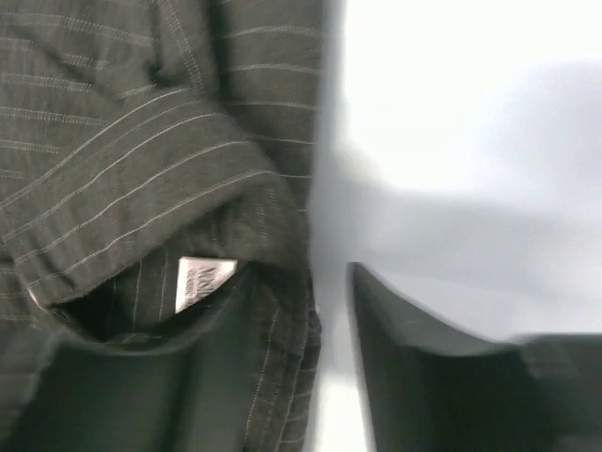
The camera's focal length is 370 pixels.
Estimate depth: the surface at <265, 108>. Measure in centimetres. ~13.9 centimetres.
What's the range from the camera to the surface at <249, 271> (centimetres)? ~13.7 centimetres.
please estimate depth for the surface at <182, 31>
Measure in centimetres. ~13.7 centimetres.
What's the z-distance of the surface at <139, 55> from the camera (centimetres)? ~13.7 centimetres.
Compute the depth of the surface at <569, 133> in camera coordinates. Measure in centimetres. ~12.3 centimetres.
